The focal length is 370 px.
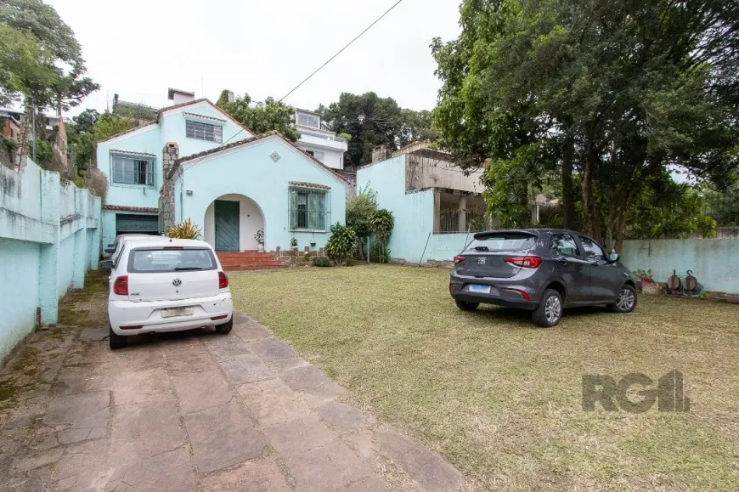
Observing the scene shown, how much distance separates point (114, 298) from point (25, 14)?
89.8ft

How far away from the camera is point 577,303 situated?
6086 mm

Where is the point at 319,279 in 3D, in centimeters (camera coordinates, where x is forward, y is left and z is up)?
(1141, 154, -105)

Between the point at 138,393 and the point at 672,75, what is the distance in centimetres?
975

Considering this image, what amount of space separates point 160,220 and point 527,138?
53.9 ft

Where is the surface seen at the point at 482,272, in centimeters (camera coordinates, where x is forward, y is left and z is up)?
(600, -183, -43)

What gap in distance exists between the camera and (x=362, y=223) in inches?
729

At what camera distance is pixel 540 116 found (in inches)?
387

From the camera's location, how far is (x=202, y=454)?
8.64 ft

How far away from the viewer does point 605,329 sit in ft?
18.6

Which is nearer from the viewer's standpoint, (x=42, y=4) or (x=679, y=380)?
(x=679, y=380)

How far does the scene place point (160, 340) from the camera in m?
5.43

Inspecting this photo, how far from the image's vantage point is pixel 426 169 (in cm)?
1877

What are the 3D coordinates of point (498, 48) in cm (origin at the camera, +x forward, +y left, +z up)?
(800, -279, 427)

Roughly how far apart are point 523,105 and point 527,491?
9.35 metres

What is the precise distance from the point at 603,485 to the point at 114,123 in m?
32.4

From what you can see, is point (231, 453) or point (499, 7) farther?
point (499, 7)

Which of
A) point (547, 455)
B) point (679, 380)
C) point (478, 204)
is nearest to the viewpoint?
point (547, 455)

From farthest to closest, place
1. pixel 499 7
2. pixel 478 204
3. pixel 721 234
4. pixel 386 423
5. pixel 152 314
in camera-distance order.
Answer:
pixel 478 204 → pixel 721 234 → pixel 499 7 → pixel 152 314 → pixel 386 423

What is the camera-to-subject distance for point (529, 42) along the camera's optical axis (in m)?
7.70

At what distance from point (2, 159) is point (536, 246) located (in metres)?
7.45

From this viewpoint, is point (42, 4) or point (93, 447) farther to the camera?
point (42, 4)

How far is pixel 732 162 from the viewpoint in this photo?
307 inches
